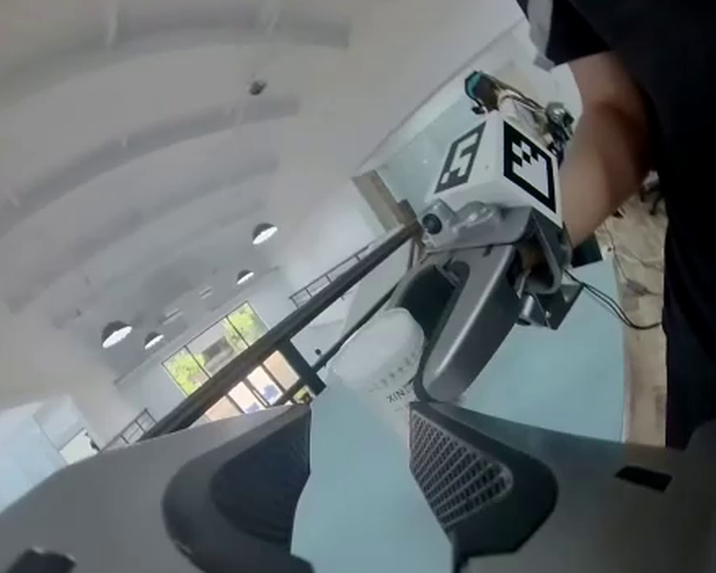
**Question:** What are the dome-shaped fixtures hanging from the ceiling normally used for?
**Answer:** They are lamps used for lighting up the room.

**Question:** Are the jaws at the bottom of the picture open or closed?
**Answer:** The jaws are open, with a gap between them.

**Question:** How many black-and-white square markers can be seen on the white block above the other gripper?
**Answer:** Two black-and-white square markers can be seen on it.

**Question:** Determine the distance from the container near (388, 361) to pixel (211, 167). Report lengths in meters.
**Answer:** Approximately 4.63 m.

